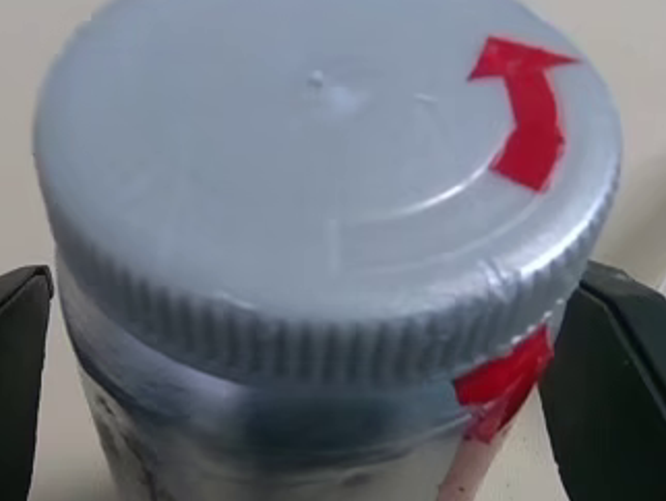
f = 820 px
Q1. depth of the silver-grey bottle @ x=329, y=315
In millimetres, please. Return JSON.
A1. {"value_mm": 54}

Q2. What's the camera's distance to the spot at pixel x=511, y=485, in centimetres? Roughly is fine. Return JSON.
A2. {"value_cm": 17}

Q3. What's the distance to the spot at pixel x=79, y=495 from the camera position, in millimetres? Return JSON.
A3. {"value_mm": 153}

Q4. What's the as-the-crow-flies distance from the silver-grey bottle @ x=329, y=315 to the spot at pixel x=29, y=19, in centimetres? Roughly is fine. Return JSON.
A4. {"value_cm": 22}

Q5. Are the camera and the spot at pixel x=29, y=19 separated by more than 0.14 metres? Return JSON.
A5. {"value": true}

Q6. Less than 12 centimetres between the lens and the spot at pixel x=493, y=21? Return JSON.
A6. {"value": true}

